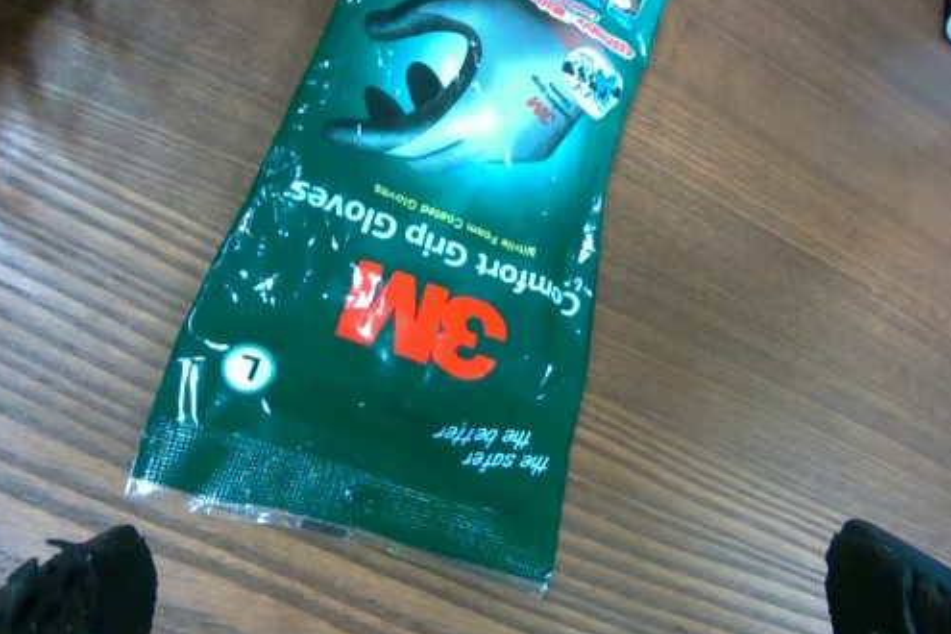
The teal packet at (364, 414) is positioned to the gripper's left.
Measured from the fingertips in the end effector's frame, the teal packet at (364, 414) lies 4.6 cm left, 4.1 cm down and 10.5 cm forward.
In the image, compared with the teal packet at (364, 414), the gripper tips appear lower.
